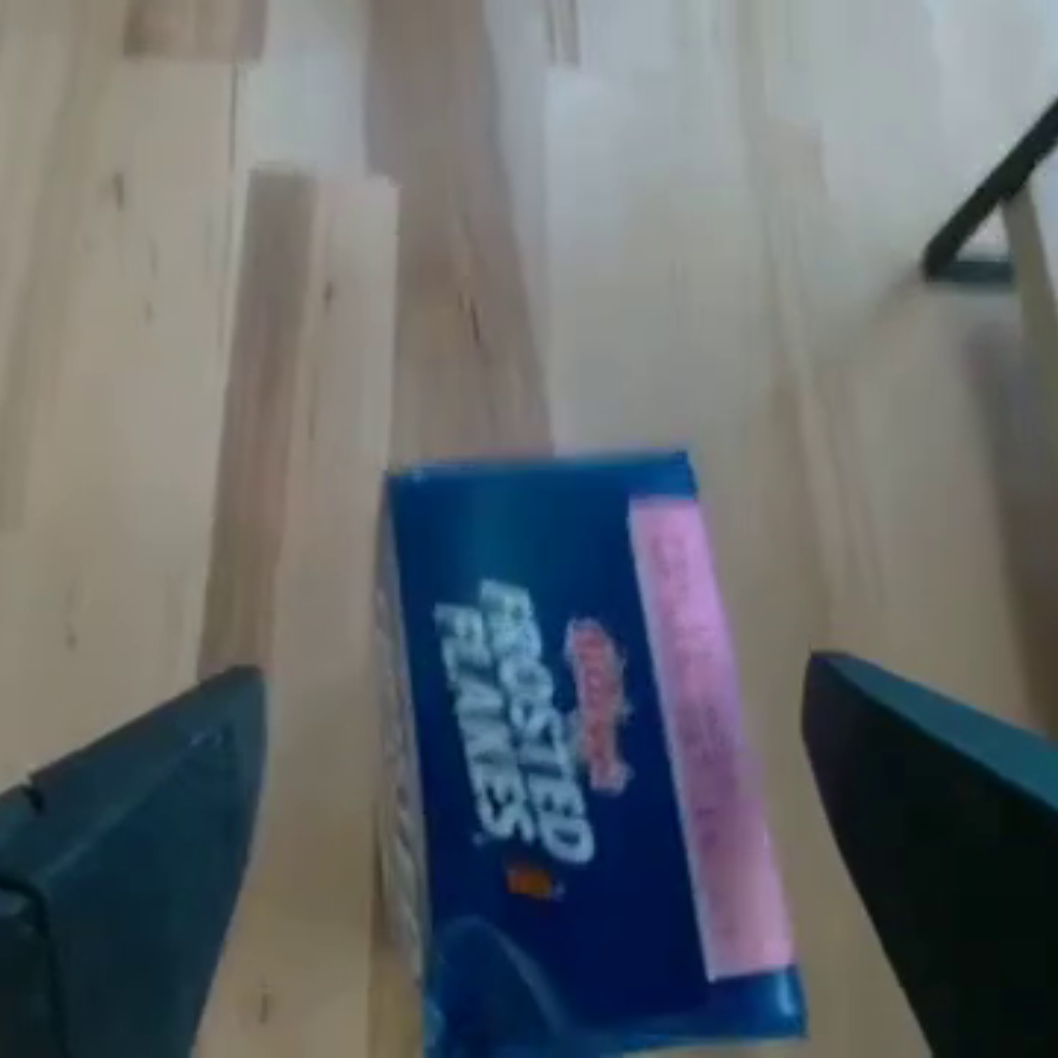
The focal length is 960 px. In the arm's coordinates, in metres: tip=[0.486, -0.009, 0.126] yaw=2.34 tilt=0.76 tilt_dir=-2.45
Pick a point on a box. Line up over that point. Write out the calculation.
Box: pixel (568, 736)
Going straight down, the gripper lands at: (540, 694)
Offset right in the image ≈ 0.003 m
Offset up in the image ≈ -0.006 m
Image right, in the arm's axes = (cos(yaw), sin(yaw)) = (cos(2.34), sin(2.34)) = (-0.696, 0.718)
Image up, in the arm's axes = (-sin(yaw), cos(yaw)) = (-0.718, -0.696)
Move = offset right · image right + offset up · image up = 0.003 · (-0.696, 0.718) + (-0.006) · (-0.718, -0.696) = (0.002, 0.006) m
Target = tip + move = (0.486, -0.009) + (0.002, 0.006) = (0.488, -0.003) m
Distance to move = √(0.002² + 0.006²) = 0.006 m
Lined up to begin with (within 0.02 m)? 0.006 < 0.02, so yes
